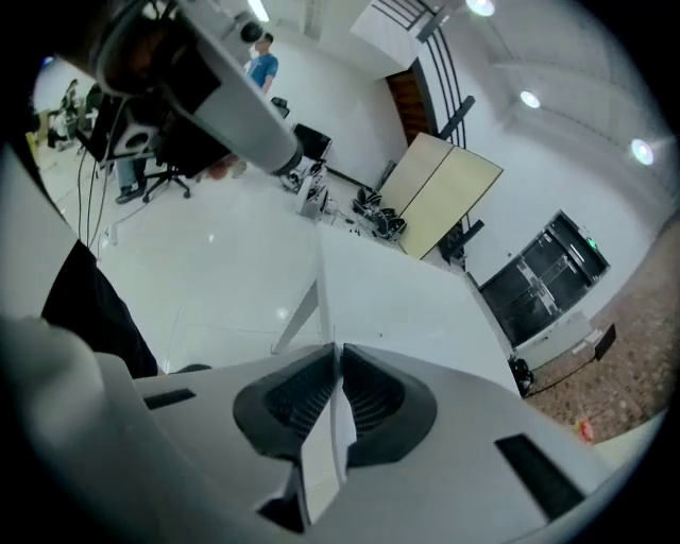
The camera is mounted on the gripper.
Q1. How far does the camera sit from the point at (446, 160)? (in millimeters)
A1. 1901 mm.

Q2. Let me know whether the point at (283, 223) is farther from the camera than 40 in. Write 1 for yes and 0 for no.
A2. 1

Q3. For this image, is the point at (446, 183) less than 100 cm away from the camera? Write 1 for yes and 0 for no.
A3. 0

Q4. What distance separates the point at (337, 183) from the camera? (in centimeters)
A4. 345.1 cm.

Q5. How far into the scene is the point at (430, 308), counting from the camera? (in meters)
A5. 0.306 m.

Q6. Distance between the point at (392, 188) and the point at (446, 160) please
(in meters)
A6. 1.144 m.

